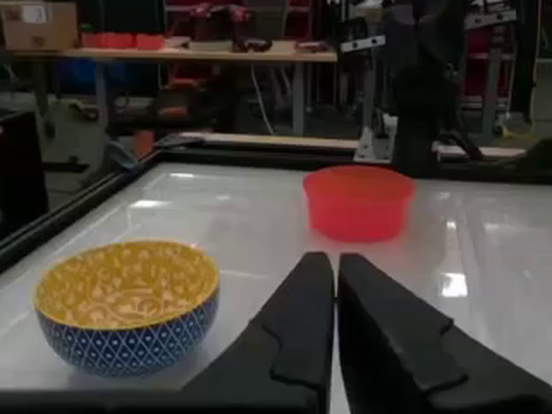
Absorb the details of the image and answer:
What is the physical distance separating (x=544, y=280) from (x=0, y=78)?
166.16 inches

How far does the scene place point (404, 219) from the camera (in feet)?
1.876

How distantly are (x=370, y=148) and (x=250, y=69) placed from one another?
9.116 ft

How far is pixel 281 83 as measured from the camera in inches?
137.83

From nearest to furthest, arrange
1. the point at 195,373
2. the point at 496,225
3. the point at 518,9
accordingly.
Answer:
the point at 195,373 < the point at 518,9 < the point at 496,225

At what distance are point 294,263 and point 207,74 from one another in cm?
310.0

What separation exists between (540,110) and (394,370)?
4319 millimetres

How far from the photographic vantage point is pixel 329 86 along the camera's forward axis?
3.597m

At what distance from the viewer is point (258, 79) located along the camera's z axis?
11.527ft

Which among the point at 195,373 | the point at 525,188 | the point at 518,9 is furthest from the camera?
the point at 525,188

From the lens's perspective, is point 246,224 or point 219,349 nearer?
point 219,349

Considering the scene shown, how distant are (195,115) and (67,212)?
2532 millimetres

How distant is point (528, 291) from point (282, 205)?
0.955 feet

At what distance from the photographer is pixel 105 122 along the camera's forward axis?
137.69 inches

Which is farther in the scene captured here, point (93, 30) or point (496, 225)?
point (93, 30)

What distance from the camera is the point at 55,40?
10.647ft

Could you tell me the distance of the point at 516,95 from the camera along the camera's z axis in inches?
147.90

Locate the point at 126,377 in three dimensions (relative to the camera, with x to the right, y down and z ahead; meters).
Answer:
(-0.097, 0.110, 0.368)

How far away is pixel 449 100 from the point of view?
0.686 meters

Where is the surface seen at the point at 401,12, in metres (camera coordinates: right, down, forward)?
(0.124, -0.191, 0.537)

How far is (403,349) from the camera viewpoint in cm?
6.8

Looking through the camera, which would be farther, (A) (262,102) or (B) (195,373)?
(A) (262,102)

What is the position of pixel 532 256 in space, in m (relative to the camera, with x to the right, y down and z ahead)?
(0.244, 0.047, 0.522)
